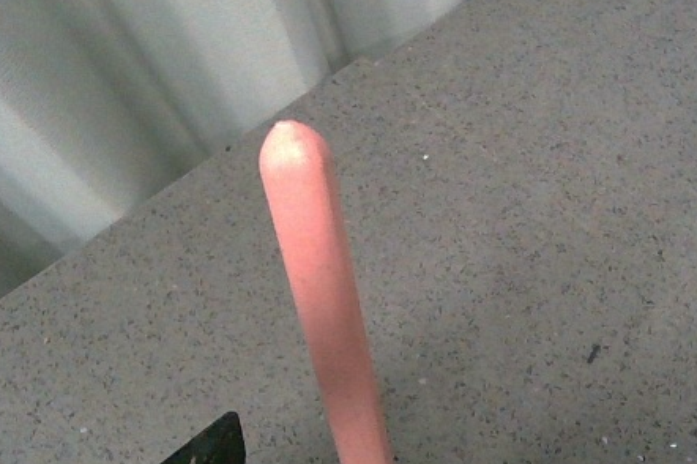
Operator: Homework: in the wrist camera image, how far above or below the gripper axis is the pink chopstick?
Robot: 1.9 inches up
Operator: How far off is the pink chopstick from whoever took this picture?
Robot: about 2.7 inches
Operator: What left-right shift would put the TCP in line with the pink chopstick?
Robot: 0.9 inches to the left
